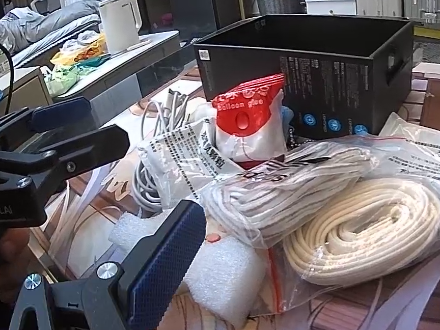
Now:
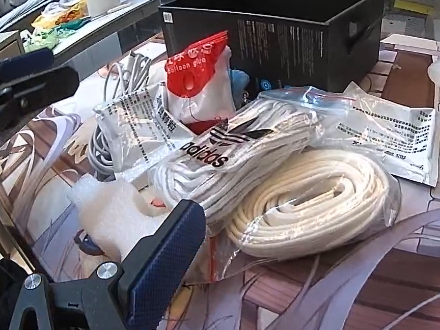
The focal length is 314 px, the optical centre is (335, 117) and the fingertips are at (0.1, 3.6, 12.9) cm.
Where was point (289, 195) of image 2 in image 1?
[348, 224]
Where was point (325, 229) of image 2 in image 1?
[386, 254]
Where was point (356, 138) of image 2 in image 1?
[403, 166]
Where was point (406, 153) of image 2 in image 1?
out of view
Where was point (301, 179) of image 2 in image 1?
[359, 208]
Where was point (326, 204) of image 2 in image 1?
[385, 230]
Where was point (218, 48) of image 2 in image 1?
[274, 89]
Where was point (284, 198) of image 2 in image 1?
[344, 227]
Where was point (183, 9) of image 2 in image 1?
[219, 47]
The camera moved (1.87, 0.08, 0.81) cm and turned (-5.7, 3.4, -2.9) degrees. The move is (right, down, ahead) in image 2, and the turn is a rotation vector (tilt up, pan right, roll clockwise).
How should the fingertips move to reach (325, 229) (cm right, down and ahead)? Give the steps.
In image 1: (386, 254)
Lens distortion: too large to triangulate
Depth by eye ≈ 13.5 cm
Right of the camera ≈ -0.4 cm
Down from the camera ≈ 5.0 cm
From the fingertips = (right, down, depth) - fingertips = (-0.4, 5.0, 13.5) - (0.1, 3.6, 12.9) = (-0.5, 1.4, 0.6) cm
Would closing now pinch that exact spot? maybe
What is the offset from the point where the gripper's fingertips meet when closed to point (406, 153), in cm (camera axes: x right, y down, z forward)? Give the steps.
In image 1: out of view, so can't triangulate
Depth by eye ≈ 19.3 cm
Right of the camera = (x - centre x) · depth / focal length = (406 - 335) · 19.3 / 314 = 4.4 cm
Down from the camera = (y - centre y) · depth / focal length = (153 - 117) · 19.3 / 314 = 2.2 cm
From the fingertips = (right, down, depth) - fingertips = (4.4, 2.2, 19.3) - (0.1, 3.6, 12.9) = (4.3, -1.4, 6.4) cm
Would closing now pinch that exact spot? no
